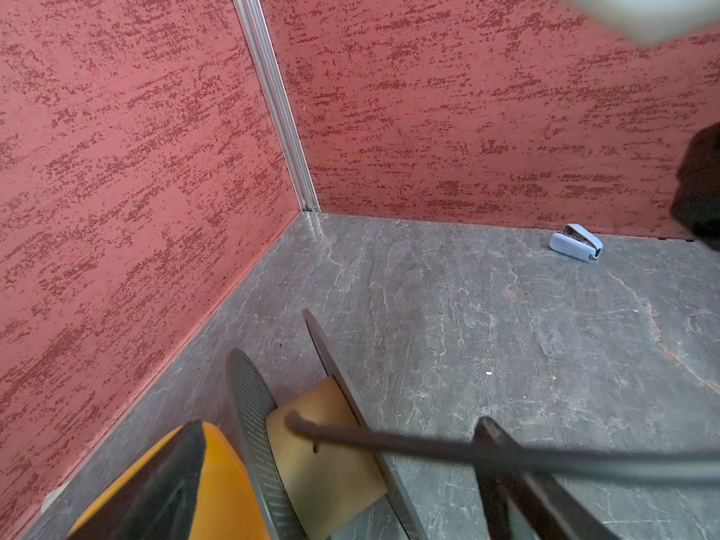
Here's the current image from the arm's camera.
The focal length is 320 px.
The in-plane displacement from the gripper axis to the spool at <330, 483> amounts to 0.1 inches to the left and 5.5 inches down.
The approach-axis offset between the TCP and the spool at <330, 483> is 2.6 inches.
